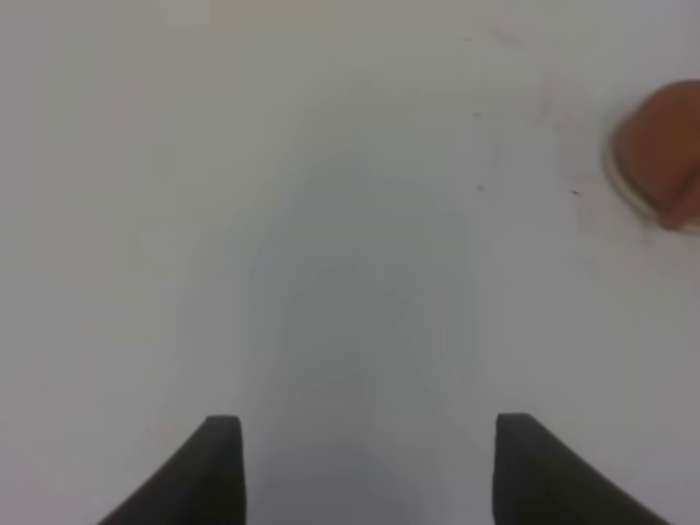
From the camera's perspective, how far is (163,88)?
415 mm

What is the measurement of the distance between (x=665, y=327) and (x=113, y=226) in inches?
12.00

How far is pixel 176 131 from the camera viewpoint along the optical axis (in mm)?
401

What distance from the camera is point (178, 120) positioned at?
1.329ft

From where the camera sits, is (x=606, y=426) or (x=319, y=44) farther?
(x=319, y=44)

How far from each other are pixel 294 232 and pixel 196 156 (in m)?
0.08

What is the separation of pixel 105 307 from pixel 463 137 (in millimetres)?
229

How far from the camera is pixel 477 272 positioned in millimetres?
373

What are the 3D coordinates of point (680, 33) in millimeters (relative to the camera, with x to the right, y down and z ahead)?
(224, -153, 453)

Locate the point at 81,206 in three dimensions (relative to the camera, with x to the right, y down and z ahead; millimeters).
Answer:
(-148, -30, 372)

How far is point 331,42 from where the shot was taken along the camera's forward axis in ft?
1.45

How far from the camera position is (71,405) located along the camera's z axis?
1.052ft

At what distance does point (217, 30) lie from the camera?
439 millimetres

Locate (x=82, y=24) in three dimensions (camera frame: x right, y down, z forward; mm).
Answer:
(-172, -152, 434)

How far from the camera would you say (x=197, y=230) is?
373 mm

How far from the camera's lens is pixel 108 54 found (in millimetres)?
424

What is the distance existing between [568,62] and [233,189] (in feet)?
0.77

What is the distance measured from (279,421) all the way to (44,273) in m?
0.15

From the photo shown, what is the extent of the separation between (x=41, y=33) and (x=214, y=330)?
0.772 feet
